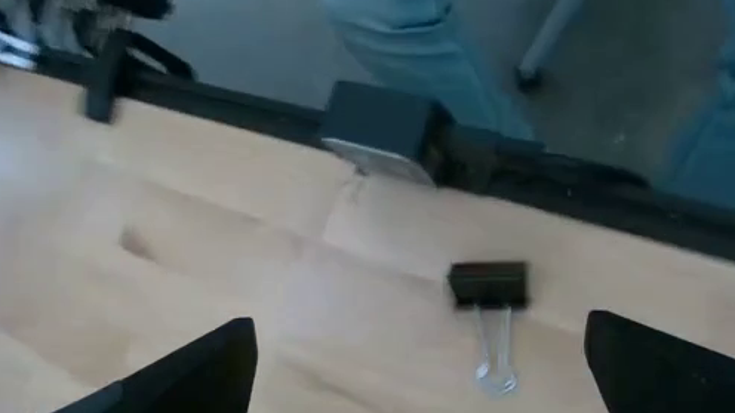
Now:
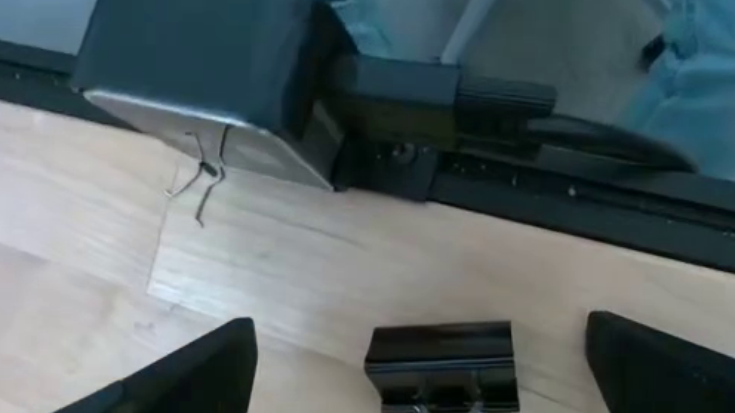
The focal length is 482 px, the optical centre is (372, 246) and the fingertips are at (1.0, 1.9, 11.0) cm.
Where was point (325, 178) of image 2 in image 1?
[429, 180]
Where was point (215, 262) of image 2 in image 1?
[362, 225]
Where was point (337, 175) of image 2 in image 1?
[437, 179]
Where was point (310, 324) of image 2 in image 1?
[414, 260]
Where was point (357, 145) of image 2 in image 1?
[448, 163]
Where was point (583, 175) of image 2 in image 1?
[574, 184]
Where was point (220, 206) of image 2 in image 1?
[366, 193]
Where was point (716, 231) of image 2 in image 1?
[649, 217]
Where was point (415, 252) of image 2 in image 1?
[476, 221]
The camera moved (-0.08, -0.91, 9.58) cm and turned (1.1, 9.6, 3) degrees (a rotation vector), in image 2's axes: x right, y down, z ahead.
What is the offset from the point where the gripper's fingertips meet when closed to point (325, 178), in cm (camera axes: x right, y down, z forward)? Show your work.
Match in image 1: (429, 180)
Lens distortion: small
Without the rotation = (429, 180) rotated by (-1.1, -9.6, -3) degrees = (345, 189)
Disparity in x = 345 − 325 = 20 px
Pixels from centre = 345 − 372 = -27 px
Depth = (focal length × move right − pixels from centre × move ahead) ÷ disparity = (482 × (-0.08) − (-27) × 9.58) ÷ 20 = (-38.56 − (-258.66)) ÷ 20 = 220.1 ÷ 20 = 11.0 cm
Right of the camera = (x − centre x) × depth ÷ focal length = (325 − 372) × 11.0 ÷ 482 = -1.1 cm
Down from the camera = (y − centre y) × depth ÷ focal length = (178 − 246) × 11.0 ÷ 482 = -1.6 cm
Offset = (right, down, depth) − fingertips = (-1.1, -1.6, 11.0) − (1.0, 1.9, 11.0) = (-2.1, -3.5, 0.0) cm
Between the fingers? no
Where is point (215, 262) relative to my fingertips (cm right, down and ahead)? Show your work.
Match in image 1: (362, 225)
Lens distortion: small
Without the rotation = (362, 225) rotated by (-1.1, -9.6, -3) degrees = (279, 237)
Disparity in x = 279 − 215 = 64 px
Pixels from centre = 279 − 372 = -93 px
Depth = (focal length × move right − pixels from centre × move ahead) ÷ disparity = (482 × (-0.08) − (-93) × 9.58) ÷ 64 = (-38.56 − (-890.94)) ÷ 64 = 852.38 ÷ 64 = 13.3 cm
Right of the camera = (x − centre x) × depth ÷ focal length = (215 − 372) × 13.3 ÷ 482 = -4.3 cm
Down from the camera = (y − centre y) × depth ÷ focal length = (262 − 246) × 13.3 ÷ 482 = 0.4 cm
Offset = (right, down, depth) − fingertips = (-4.3, 0.4, 13.3) − (1.0, 1.9, 11.0) = (-5.3, -1.5, 2.3) cm
Between the fingers? no
